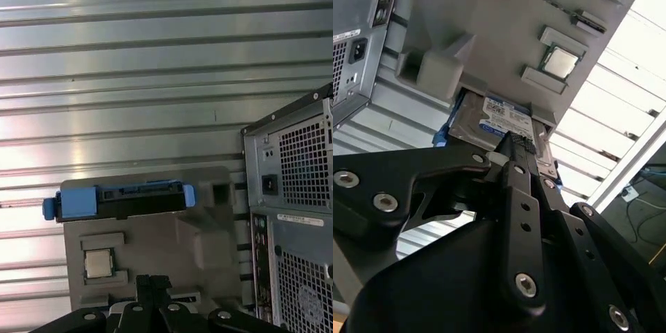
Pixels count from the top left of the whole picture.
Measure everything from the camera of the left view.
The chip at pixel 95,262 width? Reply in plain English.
That'd be about 0.034m.
